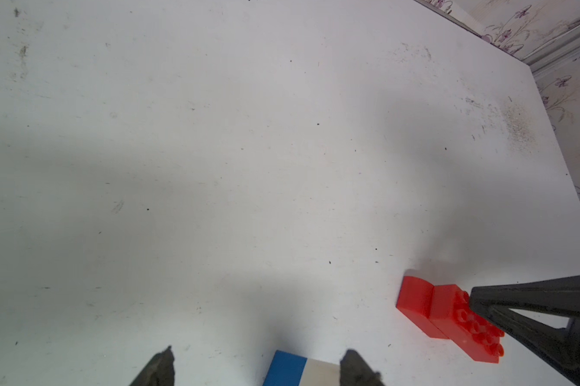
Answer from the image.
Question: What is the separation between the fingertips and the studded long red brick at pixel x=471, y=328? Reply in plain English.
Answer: The gap between the jaw tips and the studded long red brick at pixel x=471, y=328 is about 8.8 in.

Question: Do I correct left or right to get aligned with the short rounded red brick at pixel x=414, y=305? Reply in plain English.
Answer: From the hand's current position, the short rounded red brick at pixel x=414, y=305 is to the right.

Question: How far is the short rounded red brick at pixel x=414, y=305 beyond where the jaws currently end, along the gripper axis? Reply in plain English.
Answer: The along-axis distance from the fingertips to the short rounded red brick at pixel x=414, y=305 works out to 5.1 in.

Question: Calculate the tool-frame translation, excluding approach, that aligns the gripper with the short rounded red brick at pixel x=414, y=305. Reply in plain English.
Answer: To center the short rounded red brick at pixel x=414, y=305 on the tool axis, the gripper moves 5.5 in right and 4.2 in down.

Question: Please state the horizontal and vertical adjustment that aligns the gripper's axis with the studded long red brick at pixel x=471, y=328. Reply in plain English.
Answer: In the gripper's own frame, pointing the fingers straight at the studded long red brick at pixel x=471, y=328 calls for a shift of 6.7 in right and 4.0 in down.

